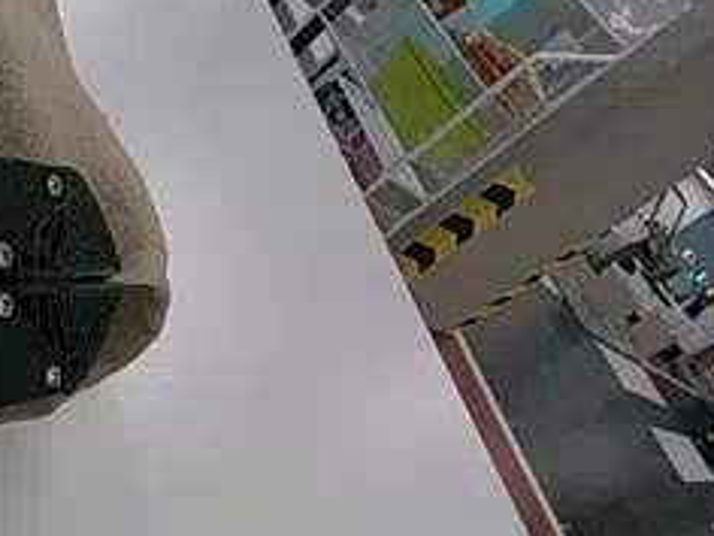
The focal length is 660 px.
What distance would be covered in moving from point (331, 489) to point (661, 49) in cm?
227.4

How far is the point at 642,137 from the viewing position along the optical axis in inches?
97.30

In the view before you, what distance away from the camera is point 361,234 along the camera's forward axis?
0.705 meters

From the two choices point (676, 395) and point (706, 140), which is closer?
point (706, 140)

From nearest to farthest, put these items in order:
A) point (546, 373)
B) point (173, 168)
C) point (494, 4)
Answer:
point (173, 168), point (494, 4), point (546, 373)

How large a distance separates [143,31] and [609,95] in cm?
205.1

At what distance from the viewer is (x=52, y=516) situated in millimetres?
249

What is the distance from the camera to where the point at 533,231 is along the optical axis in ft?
9.030

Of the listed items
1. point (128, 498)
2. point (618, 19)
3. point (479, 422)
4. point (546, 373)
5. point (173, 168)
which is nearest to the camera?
point (128, 498)

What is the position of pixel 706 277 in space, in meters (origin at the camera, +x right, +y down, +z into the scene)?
(5.056, 0.135, 9.597)

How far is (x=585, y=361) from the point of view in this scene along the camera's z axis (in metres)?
5.585

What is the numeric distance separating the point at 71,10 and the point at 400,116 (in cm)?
149.7

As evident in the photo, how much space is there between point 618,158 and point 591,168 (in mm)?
115

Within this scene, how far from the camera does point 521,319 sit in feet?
15.492

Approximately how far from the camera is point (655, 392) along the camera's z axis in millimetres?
7438

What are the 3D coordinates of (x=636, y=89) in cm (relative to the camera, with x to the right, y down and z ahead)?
(94.6, -60.4, 224.5)

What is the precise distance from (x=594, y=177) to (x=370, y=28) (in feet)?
3.387

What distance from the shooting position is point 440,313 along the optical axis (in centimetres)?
306.1

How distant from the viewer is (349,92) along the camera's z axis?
98.51 inches

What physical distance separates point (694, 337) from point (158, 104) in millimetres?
10954

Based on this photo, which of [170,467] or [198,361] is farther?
[198,361]

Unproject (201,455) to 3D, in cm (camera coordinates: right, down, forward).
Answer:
(-7.9, 9.5, 32.9)

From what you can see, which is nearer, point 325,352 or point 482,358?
point 325,352
